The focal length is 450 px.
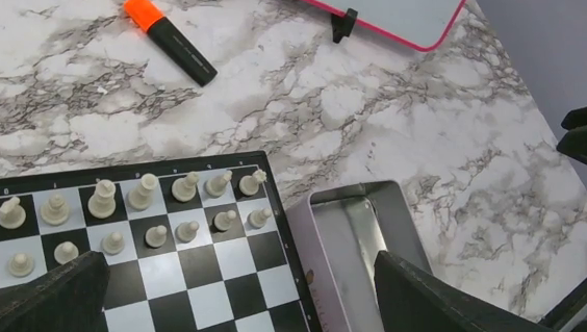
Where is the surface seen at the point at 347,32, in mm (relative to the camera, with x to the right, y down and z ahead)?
(62, -156, 553)

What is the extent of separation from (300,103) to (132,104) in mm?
181

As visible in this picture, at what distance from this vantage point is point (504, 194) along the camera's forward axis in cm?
61.2

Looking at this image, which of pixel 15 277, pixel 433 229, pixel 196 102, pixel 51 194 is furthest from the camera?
pixel 433 229

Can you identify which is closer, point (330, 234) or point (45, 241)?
point (45, 241)

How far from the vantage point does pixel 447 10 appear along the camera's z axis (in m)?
0.59

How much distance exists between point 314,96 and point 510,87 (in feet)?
1.24

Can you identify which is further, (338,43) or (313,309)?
(338,43)

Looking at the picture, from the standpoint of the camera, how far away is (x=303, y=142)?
47.8cm

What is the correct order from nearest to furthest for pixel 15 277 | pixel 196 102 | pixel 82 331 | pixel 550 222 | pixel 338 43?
pixel 82 331 → pixel 15 277 → pixel 196 102 → pixel 338 43 → pixel 550 222

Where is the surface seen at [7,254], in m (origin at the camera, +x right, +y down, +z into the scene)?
(-0.194, 0.060, 0.288)

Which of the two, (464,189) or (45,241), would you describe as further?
(464,189)

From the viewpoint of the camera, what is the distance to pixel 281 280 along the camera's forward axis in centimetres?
38.2

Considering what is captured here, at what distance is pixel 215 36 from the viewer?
47.7 cm

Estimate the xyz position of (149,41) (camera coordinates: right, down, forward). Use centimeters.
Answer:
(-13.9, -12.0, 43.5)

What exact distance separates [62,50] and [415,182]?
0.39 meters

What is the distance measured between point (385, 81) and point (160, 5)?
284 millimetres

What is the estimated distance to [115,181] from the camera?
345mm

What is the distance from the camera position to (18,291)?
0.323ft

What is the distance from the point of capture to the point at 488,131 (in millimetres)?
651

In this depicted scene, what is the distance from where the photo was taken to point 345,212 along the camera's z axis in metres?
0.46

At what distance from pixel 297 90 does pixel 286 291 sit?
22.7 centimetres

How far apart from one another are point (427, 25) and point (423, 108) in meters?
0.10
